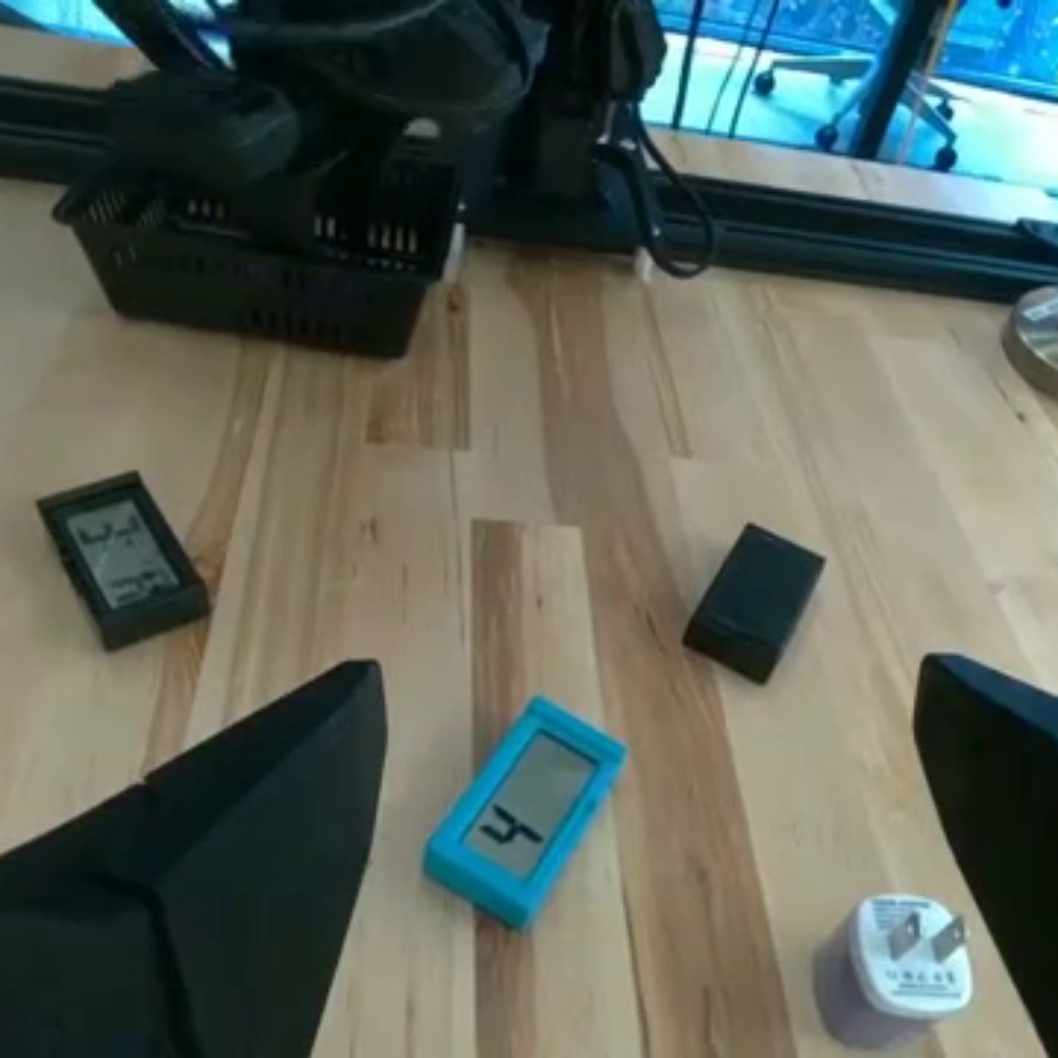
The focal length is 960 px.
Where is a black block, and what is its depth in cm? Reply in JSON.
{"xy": [742, 630], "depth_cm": 34.5}
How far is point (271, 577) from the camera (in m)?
0.341
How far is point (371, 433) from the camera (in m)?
0.404
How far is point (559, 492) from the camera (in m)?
0.401
